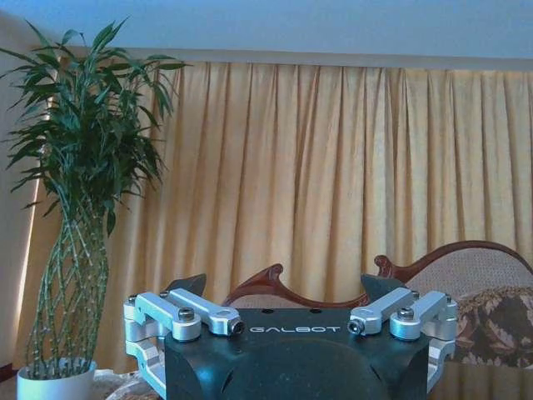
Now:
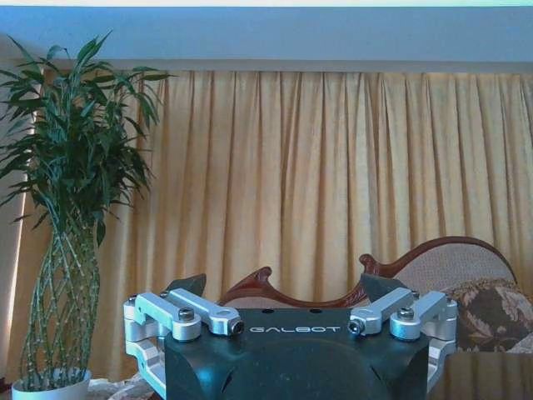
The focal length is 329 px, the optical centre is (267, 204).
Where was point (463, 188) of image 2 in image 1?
[485, 191]
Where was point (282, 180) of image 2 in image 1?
[296, 176]
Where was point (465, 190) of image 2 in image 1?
[486, 193]
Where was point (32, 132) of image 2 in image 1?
[46, 118]
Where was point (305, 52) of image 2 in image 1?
[325, 45]
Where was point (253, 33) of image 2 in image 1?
[273, 23]
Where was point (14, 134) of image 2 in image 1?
[28, 120]
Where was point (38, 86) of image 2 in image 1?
[54, 71]
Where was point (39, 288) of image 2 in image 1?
[47, 276]
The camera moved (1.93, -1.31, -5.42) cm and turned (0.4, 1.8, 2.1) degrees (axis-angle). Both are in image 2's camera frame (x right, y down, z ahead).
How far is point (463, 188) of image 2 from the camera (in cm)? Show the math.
Same point in image 1: (485, 191)
Lens distortion: small
Corrected for the turn = (485, 191) rotated by (-0.4, -1.8, -2.1) degrees = (470, 186)
Parallax in x = 470 - 463 = 7 px, too small to triangulate
Estimated depth ≈ 240.6 cm
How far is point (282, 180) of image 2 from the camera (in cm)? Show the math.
Same point in image 1: (296, 176)
Lens distortion: small
Corrected for the turn = (296, 176) rotated by (-0.4, -1.8, -2.1) degrees = (285, 178)
Parallax in x = 285 - 282 = 3 px, too small to triangulate
Estimated depth ≈ 241.2 cm
